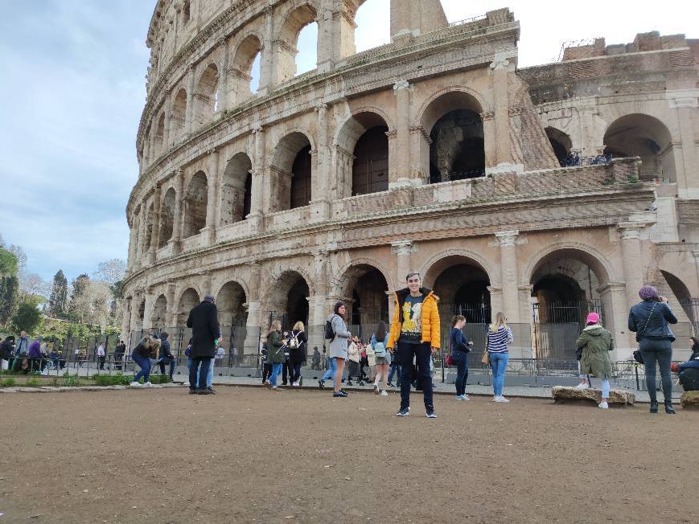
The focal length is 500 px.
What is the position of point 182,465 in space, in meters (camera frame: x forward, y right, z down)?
(3.36, -1.12, 1.37)

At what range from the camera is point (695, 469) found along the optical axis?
3.52 meters

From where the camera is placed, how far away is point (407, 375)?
5.83m

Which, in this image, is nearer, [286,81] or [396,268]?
[396,268]

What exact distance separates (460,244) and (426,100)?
4.92m

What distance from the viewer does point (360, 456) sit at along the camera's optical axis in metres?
3.66

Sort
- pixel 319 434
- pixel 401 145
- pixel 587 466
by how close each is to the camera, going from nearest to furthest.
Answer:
pixel 587 466 < pixel 319 434 < pixel 401 145

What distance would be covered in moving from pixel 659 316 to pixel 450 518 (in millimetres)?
5626

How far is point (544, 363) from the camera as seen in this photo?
40.4 ft

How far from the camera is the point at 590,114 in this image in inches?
708

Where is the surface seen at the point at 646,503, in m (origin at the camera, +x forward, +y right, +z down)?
(2.76, 1.63, 1.33)

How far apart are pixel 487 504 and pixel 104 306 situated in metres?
67.9

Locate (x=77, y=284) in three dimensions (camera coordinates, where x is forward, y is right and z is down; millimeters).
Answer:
(67595, -36645, 2978)

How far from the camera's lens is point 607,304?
13615mm

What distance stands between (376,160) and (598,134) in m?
7.91

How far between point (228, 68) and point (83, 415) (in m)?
19.0

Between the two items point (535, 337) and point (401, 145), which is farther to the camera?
point (401, 145)

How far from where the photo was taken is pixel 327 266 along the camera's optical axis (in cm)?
1667

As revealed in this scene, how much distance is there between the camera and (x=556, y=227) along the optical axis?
13.8 metres

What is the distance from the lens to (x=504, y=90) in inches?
589

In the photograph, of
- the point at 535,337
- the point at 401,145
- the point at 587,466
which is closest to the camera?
the point at 587,466

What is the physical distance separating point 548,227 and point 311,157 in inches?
349
